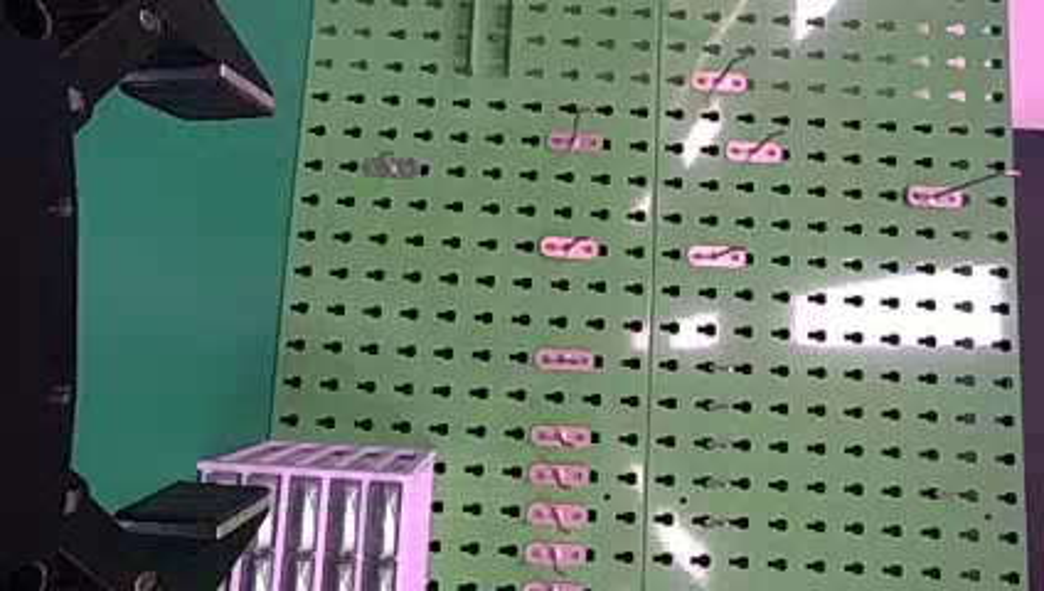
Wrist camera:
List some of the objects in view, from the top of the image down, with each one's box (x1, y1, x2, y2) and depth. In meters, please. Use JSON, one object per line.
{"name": "green pegboard", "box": [273, 0, 1027, 591], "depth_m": 0.709}
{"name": "pink pegboard hook", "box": [692, 71, 749, 94], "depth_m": 0.738}
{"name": "pink pegboard hook", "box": [549, 131, 606, 153], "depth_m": 0.731}
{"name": "pink pegboard hook", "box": [726, 131, 788, 165], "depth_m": 0.726}
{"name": "pink pegboard hook", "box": [906, 185, 968, 209], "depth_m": 0.719}
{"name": "pink pegboard hook", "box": [539, 236, 601, 261], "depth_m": 0.716}
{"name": "pink pegboard hook", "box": [689, 244, 751, 268], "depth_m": 0.714}
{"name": "pink pegboard hook", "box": [534, 347, 598, 372], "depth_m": 0.705}
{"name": "pink pegboard hook", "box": [532, 426, 593, 448], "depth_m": 0.692}
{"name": "pink pegboard hook", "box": [529, 463, 591, 490], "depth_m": 0.687}
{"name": "pink pegboard hook", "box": [527, 502, 588, 532], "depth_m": 0.682}
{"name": "pink pegboard hook", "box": [524, 542, 588, 574], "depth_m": 0.676}

